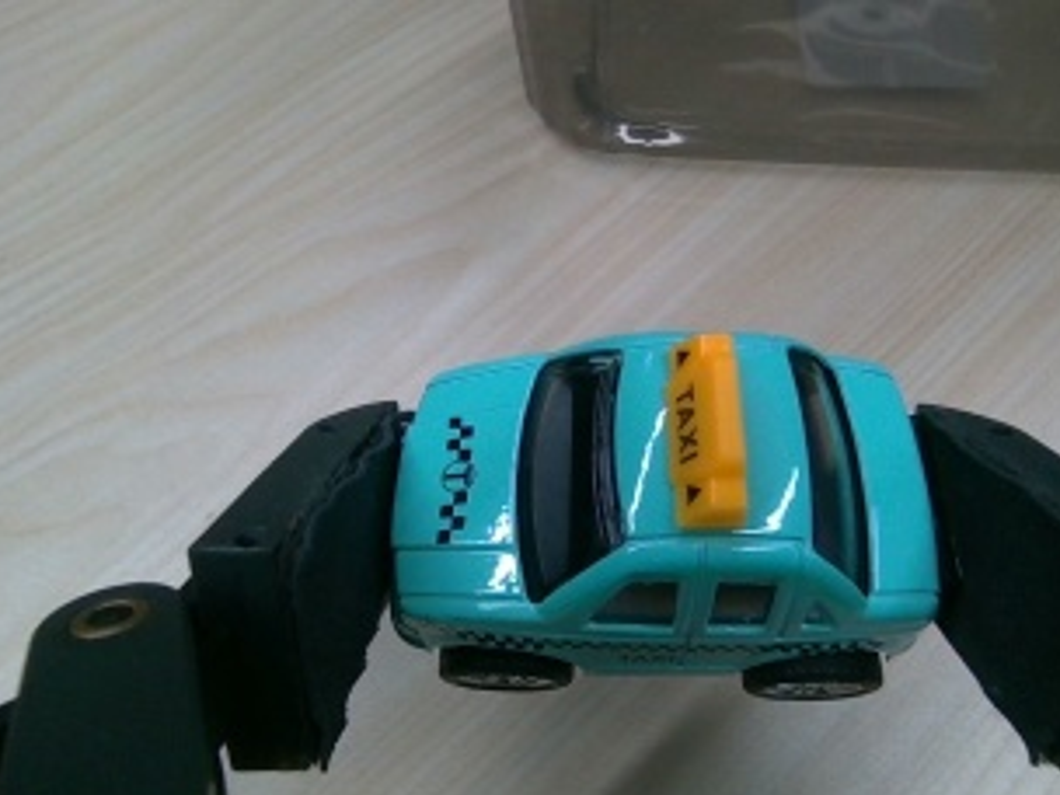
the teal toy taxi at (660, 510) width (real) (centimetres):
4
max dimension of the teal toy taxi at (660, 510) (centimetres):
6
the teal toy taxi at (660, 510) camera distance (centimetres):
7
